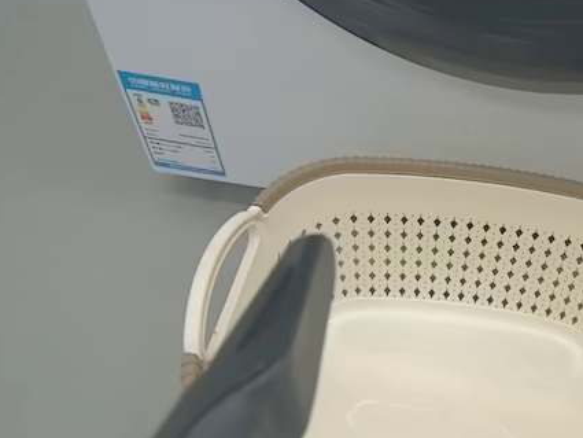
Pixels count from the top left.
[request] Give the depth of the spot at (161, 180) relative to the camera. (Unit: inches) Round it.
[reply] Roughly 26 inches.
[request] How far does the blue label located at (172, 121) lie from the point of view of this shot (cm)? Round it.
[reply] It's 57 centimetres away.
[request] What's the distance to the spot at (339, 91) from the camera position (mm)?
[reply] Looks like 493 millimetres.
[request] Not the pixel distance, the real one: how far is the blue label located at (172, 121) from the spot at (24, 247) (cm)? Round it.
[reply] My estimate is 17 centimetres.
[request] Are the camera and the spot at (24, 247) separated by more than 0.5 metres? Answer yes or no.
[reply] Yes.
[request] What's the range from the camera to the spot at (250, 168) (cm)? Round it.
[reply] It's 59 centimetres away.
